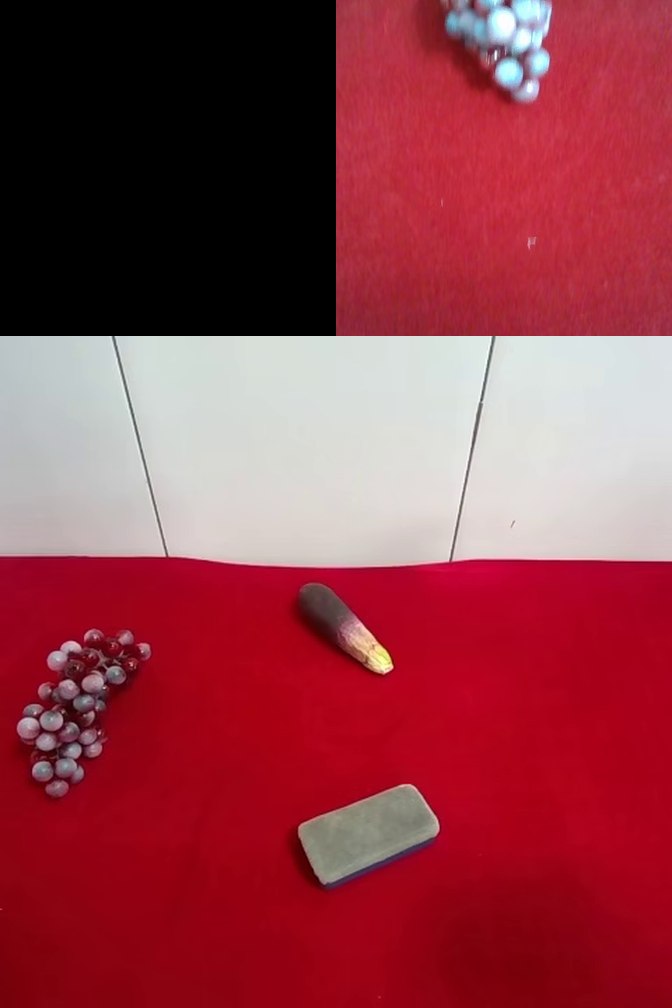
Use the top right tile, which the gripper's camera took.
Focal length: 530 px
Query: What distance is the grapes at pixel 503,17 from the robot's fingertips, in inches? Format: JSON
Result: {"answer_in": 8.5}
